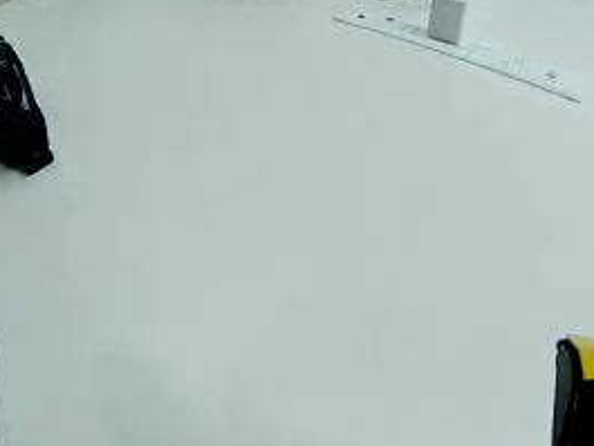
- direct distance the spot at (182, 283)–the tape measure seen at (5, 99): 7.1 in
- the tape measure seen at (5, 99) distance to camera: 10.9 in
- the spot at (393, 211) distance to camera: 11.8 in
